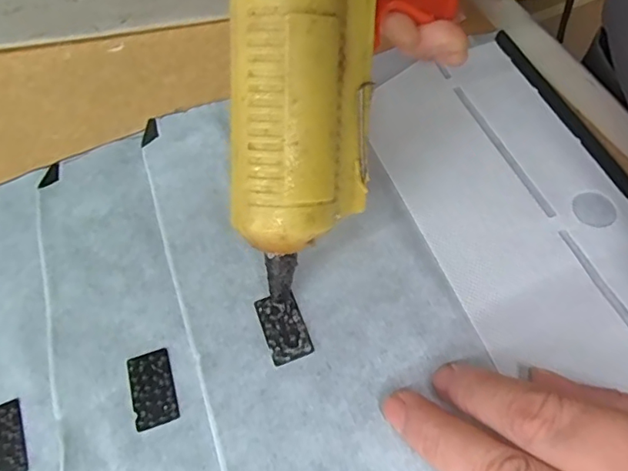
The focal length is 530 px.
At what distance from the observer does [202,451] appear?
18.8 cm

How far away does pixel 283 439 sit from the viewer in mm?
188

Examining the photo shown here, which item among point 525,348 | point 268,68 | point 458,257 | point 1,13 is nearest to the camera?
point 268,68

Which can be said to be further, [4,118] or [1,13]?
[1,13]

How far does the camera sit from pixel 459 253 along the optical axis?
0.718ft

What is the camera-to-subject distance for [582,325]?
20.1 centimetres

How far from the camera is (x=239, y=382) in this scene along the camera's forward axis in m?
0.200

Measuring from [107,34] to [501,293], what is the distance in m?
0.259

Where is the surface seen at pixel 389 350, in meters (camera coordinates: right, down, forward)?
(0.029, 0.043, 0.201)

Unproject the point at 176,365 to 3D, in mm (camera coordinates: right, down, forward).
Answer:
(-53, 50, 206)

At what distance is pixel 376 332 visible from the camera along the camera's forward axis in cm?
20.4

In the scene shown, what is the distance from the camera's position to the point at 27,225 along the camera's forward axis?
24.6 centimetres

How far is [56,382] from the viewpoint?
205 mm

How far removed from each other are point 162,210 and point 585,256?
183 millimetres

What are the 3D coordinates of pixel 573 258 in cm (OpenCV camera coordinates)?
(10.5, 1.0, 21.5)

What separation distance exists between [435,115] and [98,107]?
17.7 cm

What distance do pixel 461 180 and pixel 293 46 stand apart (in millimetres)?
105

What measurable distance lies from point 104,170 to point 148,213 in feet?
0.115

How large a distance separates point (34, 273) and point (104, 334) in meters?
0.048

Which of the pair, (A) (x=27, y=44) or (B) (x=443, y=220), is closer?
(B) (x=443, y=220)

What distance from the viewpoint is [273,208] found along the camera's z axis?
0.182 m

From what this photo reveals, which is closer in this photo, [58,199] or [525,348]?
[525,348]

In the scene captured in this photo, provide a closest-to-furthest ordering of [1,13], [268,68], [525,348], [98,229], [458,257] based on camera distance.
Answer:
[268,68]
[525,348]
[458,257]
[98,229]
[1,13]
